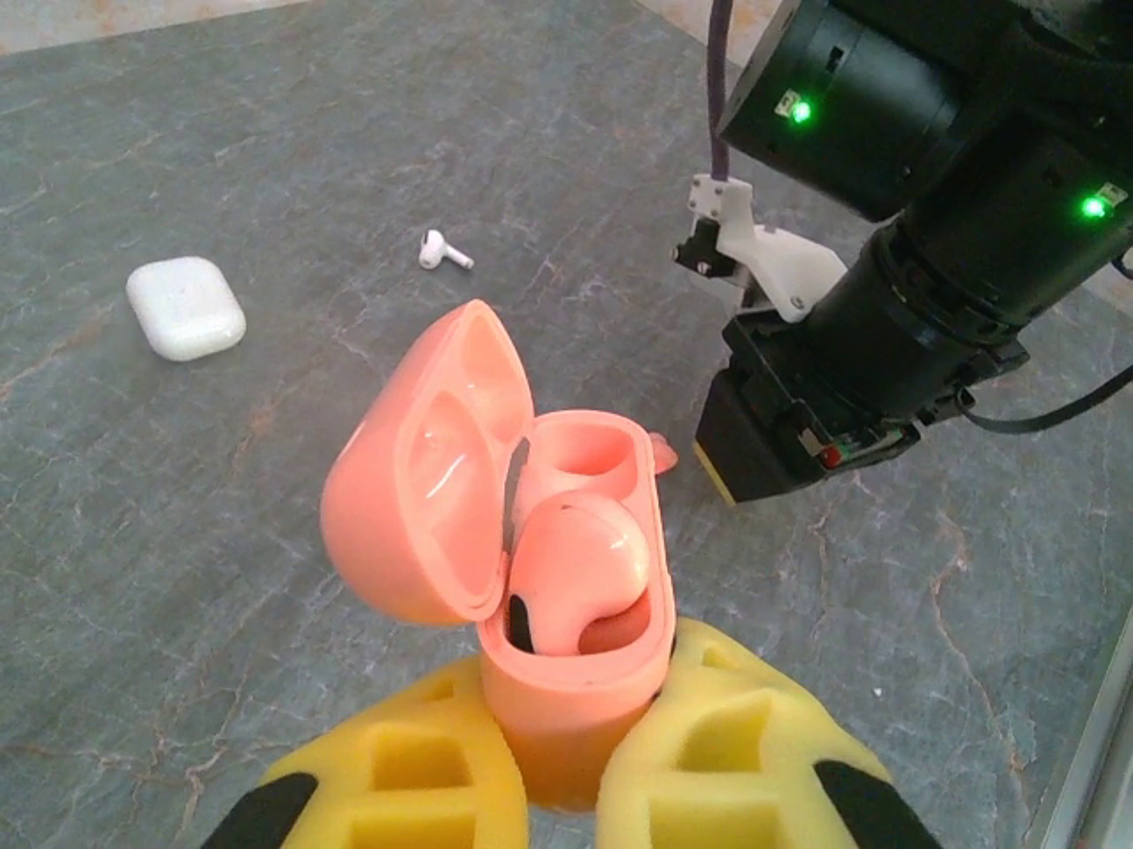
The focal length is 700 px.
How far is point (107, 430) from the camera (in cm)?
30.7
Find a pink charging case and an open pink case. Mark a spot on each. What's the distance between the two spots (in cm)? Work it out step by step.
Pink charging case: at (563, 711), depth ≈ 6.9 cm
Open pink case: at (416, 487), depth ≈ 6.9 cm
Difference in the image plane ≈ 2.7 cm
Depth difference = 6.9 - 6.9 = 0.0 cm
Straight-line distance = sqrt(difference in the image plane^2 + depth difference^2) = sqrt(2.7^2 + 0.0^2) = 2.7 cm
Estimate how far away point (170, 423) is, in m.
0.32
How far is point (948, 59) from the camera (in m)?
0.18
